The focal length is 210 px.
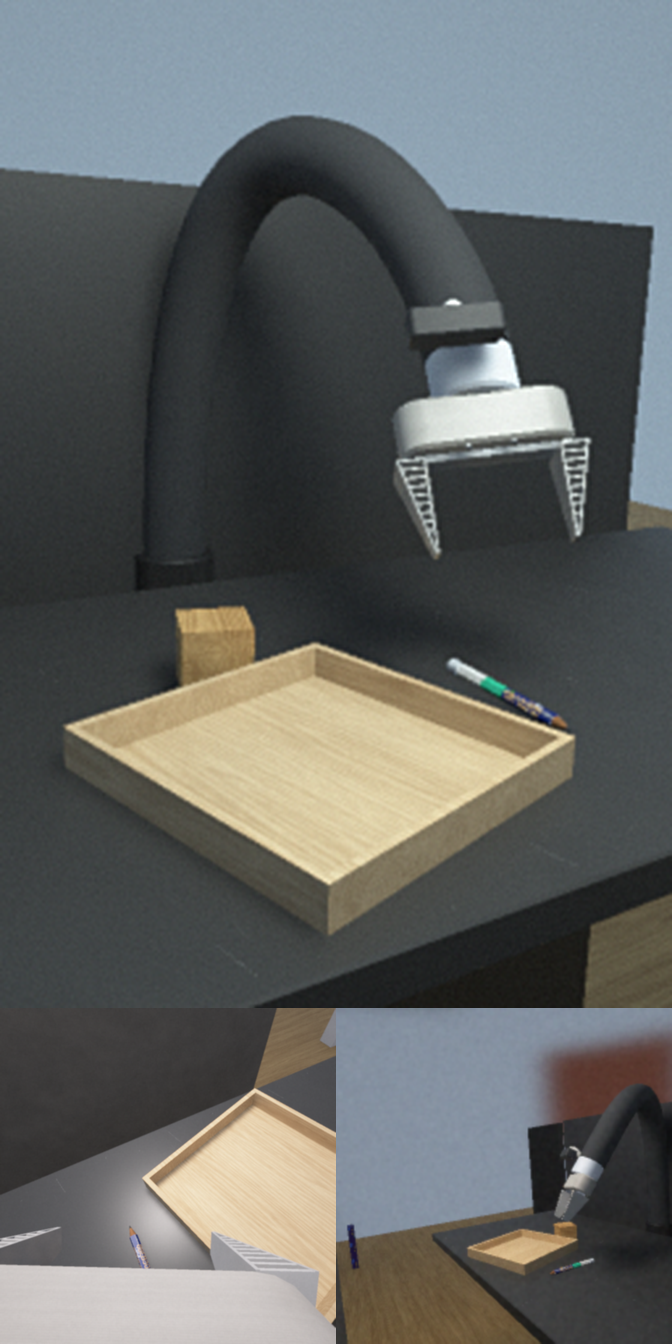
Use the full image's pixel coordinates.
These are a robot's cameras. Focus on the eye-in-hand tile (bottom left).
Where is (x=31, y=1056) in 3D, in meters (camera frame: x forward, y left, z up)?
(0.494, 0.315, 0.276)

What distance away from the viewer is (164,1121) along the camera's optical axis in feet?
2.777

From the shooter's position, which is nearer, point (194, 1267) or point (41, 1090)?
point (194, 1267)

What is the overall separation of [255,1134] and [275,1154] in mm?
43

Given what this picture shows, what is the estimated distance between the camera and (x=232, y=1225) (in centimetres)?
26.7

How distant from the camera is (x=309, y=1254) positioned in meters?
0.242

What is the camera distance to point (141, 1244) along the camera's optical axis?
265 millimetres

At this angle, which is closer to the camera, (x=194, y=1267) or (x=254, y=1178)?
(x=194, y=1267)

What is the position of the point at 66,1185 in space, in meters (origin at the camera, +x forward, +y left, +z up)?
(0.326, 0.155, -0.014)

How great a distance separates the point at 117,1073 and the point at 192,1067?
0.250m

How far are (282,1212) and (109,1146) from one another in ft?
2.281

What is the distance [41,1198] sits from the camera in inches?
12.55

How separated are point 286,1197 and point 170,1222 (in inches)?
6.06

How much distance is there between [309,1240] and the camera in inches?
9.83

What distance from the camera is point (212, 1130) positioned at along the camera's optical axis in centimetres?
32.2

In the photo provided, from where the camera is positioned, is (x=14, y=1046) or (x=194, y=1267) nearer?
(x=194, y=1267)

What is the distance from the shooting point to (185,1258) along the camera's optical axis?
25.8 cm
